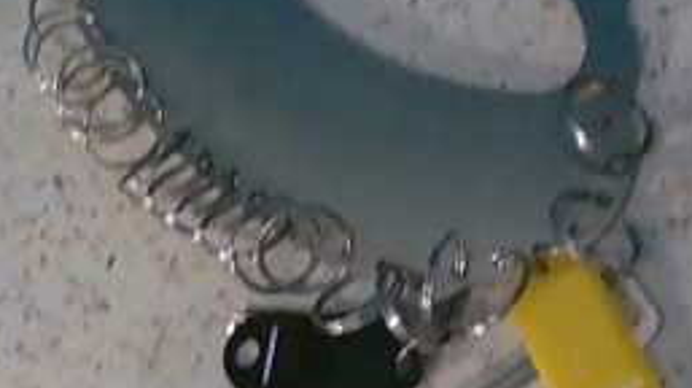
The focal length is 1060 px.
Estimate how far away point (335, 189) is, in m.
0.262
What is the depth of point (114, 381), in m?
0.263
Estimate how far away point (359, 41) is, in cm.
27.0
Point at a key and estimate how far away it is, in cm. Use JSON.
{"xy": [504, 378], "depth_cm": 23.9}
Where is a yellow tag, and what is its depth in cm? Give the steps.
Location: (601, 378)
Opposite edges: (541, 383), (633, 333)
Apparent size = √((633 - 541)² + (383 - 333)²) = 105 px
Physical size ≈ 2.3 cm
Depth = focal length × physical size / apparent size = 1060 × 2.3 / 105 = 23.2 cm
